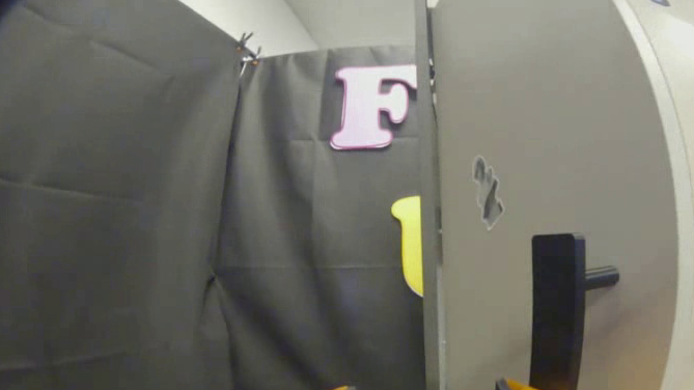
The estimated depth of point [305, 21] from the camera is 221 centimetres.
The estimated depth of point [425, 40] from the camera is 37 centimetres.
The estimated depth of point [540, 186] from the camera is 17 centimetres.
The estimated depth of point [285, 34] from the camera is 198 centimetres.
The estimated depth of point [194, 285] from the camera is 75 centimetres.
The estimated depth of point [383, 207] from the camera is 83 centimetres.
